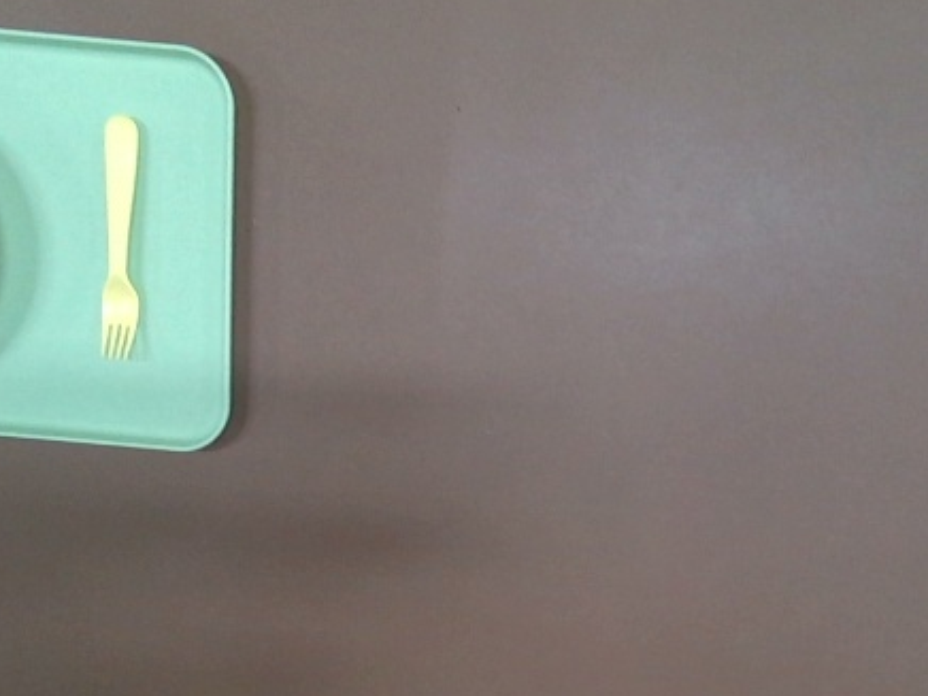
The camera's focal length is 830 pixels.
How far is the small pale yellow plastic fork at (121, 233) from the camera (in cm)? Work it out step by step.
True span ≈ 15.9 cm
Endpoints: (121, 116), (121, 358)
Span in pixels = 358 − 116 = 242 px
Distance from the camera = focal length × true span / span in pixels = 830 × 15.9 / 242 = 54.5 cm
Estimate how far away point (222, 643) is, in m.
0.622
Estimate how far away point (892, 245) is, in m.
0.551
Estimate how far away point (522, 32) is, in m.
0.525
